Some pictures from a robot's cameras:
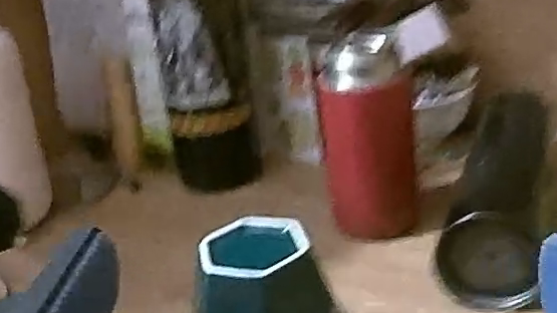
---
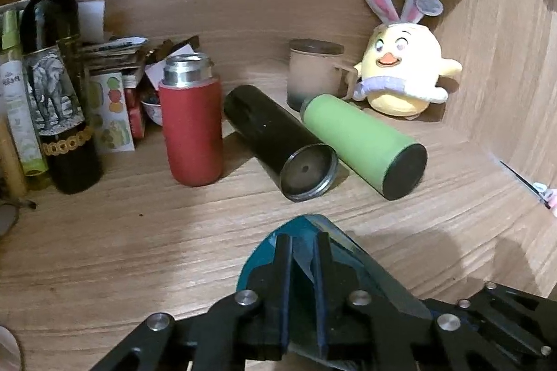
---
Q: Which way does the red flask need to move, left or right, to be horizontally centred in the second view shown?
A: Right.
